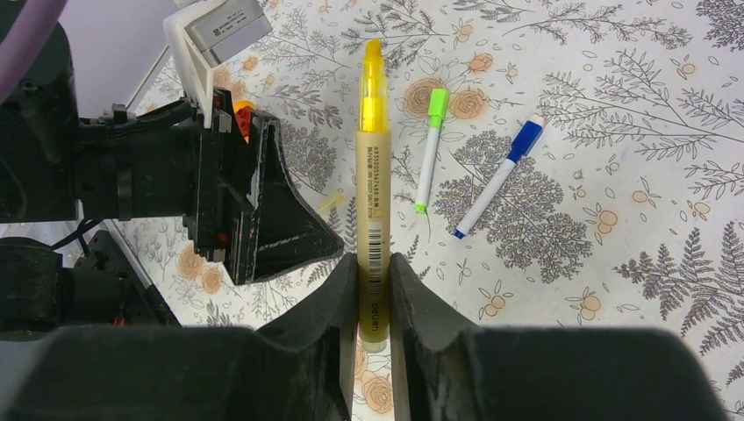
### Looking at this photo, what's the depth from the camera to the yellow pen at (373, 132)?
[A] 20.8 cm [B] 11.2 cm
[B] 11.2 cm

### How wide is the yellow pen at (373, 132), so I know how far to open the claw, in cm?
1.0 cm

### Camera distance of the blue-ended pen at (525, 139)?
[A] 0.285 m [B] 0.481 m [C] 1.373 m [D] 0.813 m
[A] 0.285 m

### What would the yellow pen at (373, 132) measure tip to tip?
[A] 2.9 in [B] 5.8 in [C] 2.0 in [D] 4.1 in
[D] 4.1 in

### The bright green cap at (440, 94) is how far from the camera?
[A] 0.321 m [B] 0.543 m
[A] 0.321 m

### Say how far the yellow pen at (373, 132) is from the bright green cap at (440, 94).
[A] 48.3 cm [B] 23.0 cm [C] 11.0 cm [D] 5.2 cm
[B] 23.0 cm

